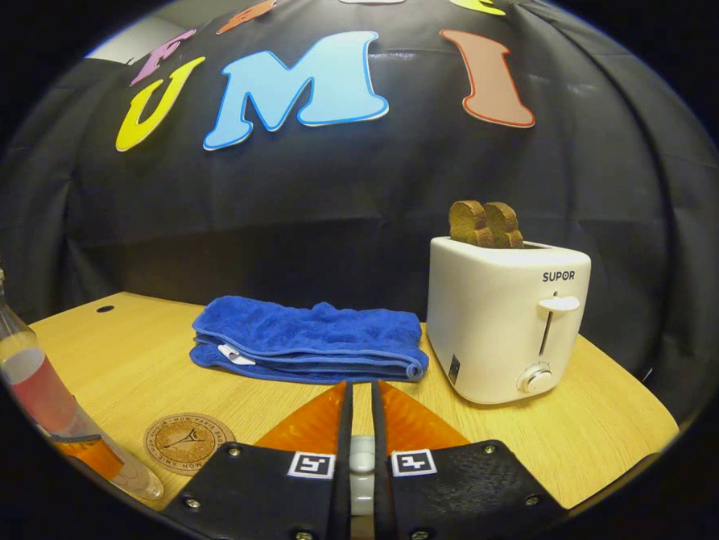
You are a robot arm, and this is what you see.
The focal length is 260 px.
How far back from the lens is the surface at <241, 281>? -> 439 millimeters
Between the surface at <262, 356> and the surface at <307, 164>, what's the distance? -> 327 millimeters
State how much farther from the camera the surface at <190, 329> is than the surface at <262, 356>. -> 100 millimeters
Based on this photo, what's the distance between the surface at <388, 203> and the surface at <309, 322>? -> 234 millimeters
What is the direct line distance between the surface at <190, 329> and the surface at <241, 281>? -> 141 millimeters
